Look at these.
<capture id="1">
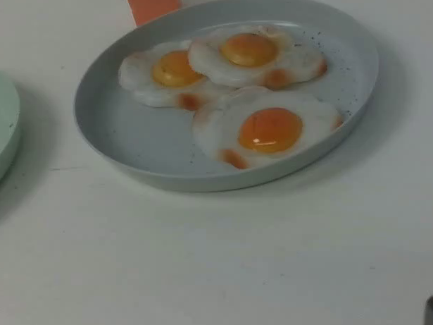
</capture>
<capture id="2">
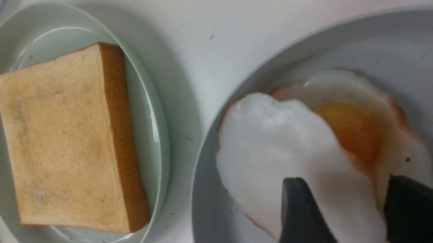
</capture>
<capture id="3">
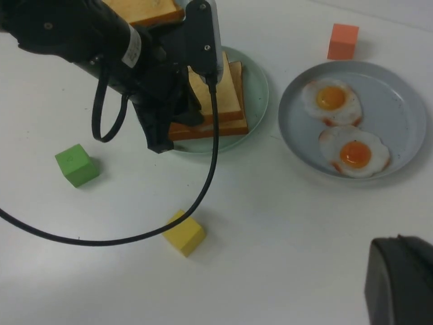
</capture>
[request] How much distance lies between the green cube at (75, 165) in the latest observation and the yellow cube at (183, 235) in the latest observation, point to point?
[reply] roughly 6.6 inches
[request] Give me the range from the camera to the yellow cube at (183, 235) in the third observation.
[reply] roughly 17.9 inches
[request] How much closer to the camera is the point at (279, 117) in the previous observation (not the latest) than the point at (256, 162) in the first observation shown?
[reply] 8.4 inches
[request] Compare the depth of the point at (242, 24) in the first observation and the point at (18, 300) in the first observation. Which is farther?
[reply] the point at (242, 24) in the first observation
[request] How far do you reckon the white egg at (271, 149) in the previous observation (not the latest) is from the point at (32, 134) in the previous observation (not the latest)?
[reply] roughly 7.0 inches
